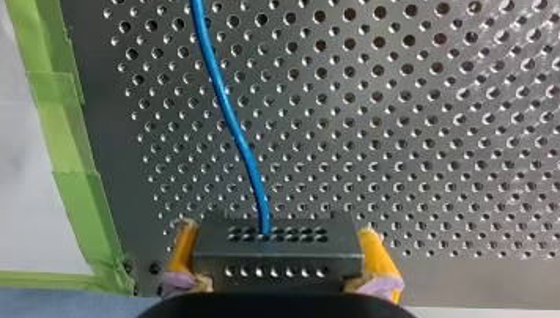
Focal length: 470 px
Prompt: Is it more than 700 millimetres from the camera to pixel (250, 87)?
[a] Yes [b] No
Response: b

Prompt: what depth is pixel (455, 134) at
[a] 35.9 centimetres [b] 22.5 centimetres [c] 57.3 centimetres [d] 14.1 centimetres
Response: a

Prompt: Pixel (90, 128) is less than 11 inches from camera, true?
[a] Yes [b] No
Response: b

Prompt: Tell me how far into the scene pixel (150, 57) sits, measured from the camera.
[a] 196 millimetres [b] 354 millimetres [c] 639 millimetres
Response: b

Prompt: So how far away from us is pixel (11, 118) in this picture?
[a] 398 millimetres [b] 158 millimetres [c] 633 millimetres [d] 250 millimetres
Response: a

